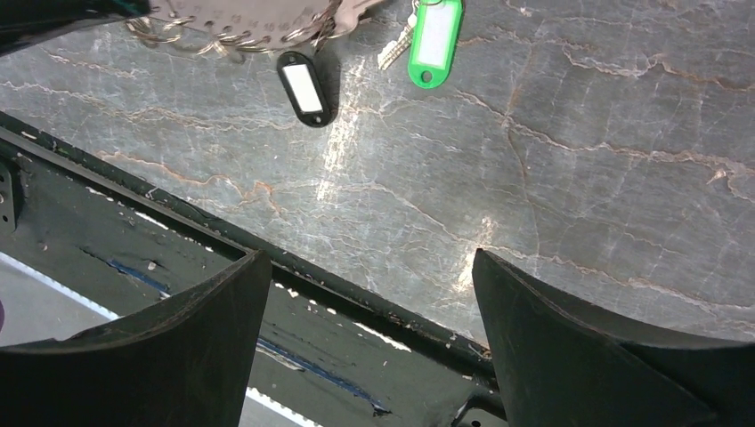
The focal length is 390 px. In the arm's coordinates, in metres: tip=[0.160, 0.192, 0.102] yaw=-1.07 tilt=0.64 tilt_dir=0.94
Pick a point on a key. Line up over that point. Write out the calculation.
Key: at (397, 46)
Spot straight below the gripper: (417, 197)
Error right in the picture ≈ -0.012 m
Error up in the picture ≈ 0.085 m
Picture right, in the arm's axes = (cos(yaw), sin(yaw)) = (cos(-1.07), sin(-1.07)) = (0.480, -0.877)
Picture up, in the arm's axes = (-sin(yaw), cos(yaw)) = (0.877, 0.480)
Move = error right × picture right + error up × picture up = -0.012 × (0.480, -0.877) + 0.085 × (0.877, 0.480) = (0.069, 0.051) m
Goal = tip + move = (0.160, 0.192) + (0.069, 0.051) = (0.229, 0.243) m
Distance to move = √(0.069² + 0.051²) = 0.086 m
Lined up to begin with (within 0.02 m)? 0.086 ≥ 0.02, so no
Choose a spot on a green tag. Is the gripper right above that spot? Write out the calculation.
Green tag: at (426, 55)
Spot straight below the gripper: (417, 197)
Error right in the picture ≈ 0.004 m
Error up in the picture ≈ 0.080 m
Picture right, in the arm's axes = (cos(yaw), sin(yaw)) = (cos(-1.07), sin(-1.07)) = (0.480, -0.877)
Picture up, in the arm's axes = (-sin(yaw), cos(yaw)) = (0.877, 0.480)
Move = error right × picture right + error up × picture up = 0.004 × (0.480, -0.877) + 0.080 × (0.877, 0.480) = (0.072, 0.035) m
Goal = tip + move = (0.160, 0.192) + (0.072, 0.035) = (0.232, 0.227) m
Distance to move = √(0.072² + 0.035²) = 0.080 m
Lined up (within 0.02 m)? 0.080 ≥ 0.02, so no
